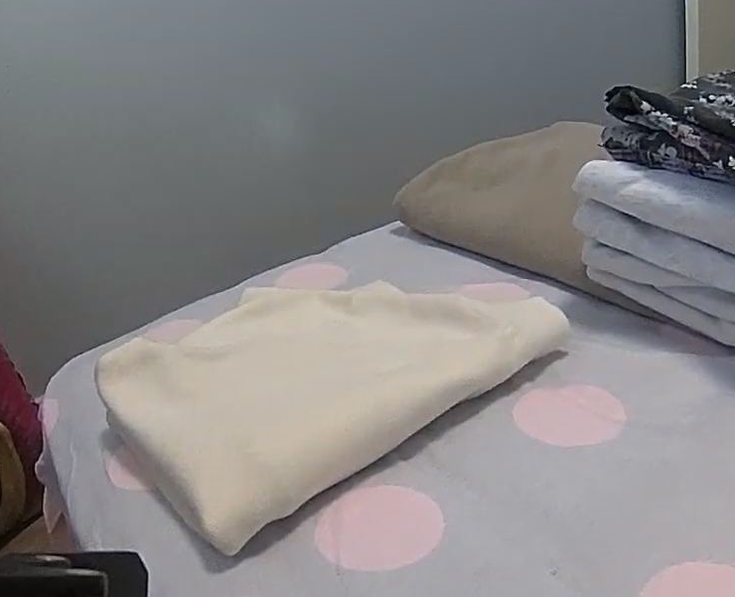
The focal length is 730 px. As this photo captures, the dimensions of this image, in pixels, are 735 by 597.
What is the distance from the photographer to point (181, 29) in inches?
54.48

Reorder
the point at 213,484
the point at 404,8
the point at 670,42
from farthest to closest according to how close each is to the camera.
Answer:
the point at 670,42, the point at 404,8, the point at 213,484

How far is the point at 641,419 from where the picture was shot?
0.46m

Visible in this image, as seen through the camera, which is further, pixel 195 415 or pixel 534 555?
pixel 195 415

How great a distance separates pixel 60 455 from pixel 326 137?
1169 millimetres

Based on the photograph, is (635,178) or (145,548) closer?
(145,548)

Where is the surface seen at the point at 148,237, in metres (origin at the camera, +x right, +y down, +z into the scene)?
(-0.446, -0.134, 1.488)

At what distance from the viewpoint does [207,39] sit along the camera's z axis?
4.650 ft

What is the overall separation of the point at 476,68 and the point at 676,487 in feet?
4.94

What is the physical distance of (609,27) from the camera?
1.89m

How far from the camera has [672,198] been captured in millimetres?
482

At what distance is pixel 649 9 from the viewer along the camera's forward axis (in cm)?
194.3

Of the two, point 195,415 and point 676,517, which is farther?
point 195,415

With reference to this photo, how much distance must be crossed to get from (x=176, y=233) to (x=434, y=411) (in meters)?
1.15

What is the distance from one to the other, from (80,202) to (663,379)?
120.6 cm

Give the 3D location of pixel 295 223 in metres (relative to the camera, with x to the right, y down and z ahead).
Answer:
(-0.159, -0.167, 1.650)

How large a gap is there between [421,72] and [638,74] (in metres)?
0.73

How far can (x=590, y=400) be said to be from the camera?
19.17 inches

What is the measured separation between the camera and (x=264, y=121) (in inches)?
60.41

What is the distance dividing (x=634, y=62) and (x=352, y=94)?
0.89 m

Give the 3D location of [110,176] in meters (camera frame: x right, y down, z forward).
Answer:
(-0.503, -0.253, 1.406)

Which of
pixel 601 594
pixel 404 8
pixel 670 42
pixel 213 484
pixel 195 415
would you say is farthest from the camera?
pixel 670 42

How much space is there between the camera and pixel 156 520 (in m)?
0.45
